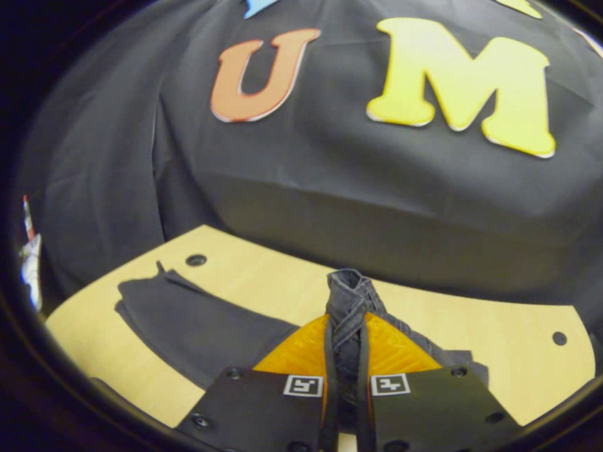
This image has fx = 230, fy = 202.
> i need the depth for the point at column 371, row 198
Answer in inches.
15.4 in
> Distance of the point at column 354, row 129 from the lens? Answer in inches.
14.2 in
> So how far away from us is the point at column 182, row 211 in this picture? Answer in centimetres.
63.2 cm
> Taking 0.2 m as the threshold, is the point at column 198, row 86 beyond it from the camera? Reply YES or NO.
YES
